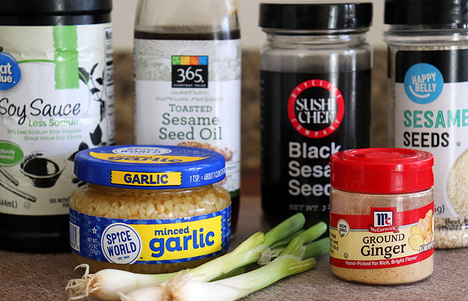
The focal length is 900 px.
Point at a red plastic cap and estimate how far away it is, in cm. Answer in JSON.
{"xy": [382, 170], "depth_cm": 40.3}
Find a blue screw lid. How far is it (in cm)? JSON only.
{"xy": [149, 166], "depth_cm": 40.5}
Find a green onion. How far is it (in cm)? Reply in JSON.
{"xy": [202, 272], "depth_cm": 39.7}
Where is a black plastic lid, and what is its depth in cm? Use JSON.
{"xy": [315, 16], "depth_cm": 45.9}
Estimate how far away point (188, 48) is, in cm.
46.6
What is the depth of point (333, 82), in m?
0.464
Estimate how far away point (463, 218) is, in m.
0.465
